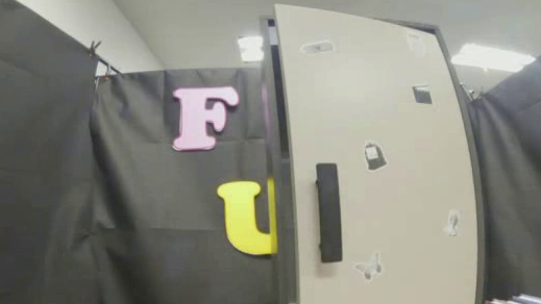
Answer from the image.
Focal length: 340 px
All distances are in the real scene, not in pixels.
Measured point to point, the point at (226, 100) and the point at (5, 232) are 64.8 cm apart.
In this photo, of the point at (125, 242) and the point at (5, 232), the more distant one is the point at (125, 242).
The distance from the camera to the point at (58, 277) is 52.7 cm.
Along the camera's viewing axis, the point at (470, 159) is 36.0 cm out.
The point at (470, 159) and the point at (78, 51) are 99.6 cm apart.
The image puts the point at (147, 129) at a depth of 81.6 cm.
